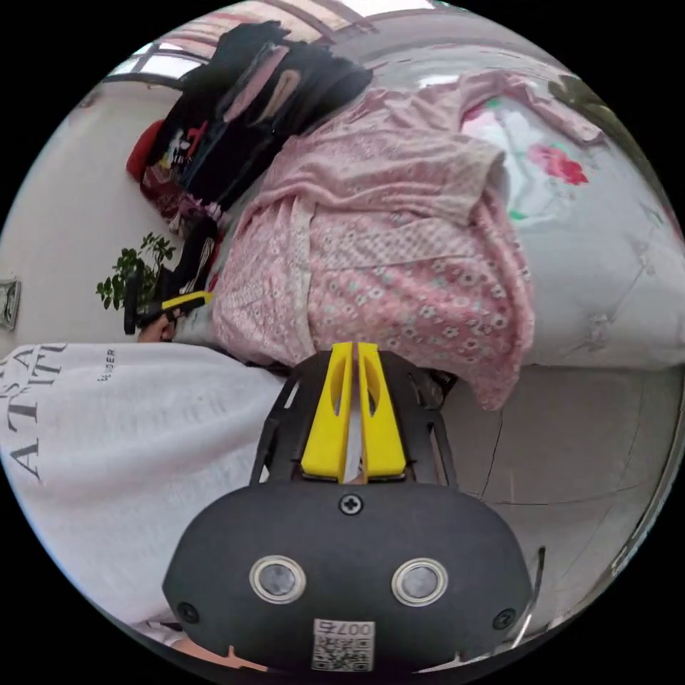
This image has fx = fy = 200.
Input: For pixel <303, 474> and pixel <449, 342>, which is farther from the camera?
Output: pixel <449, 342>
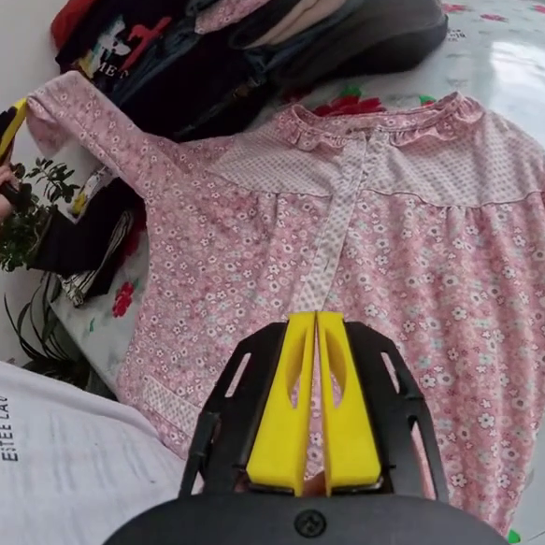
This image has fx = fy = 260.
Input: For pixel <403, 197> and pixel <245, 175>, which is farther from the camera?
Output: pixel <245, 175>
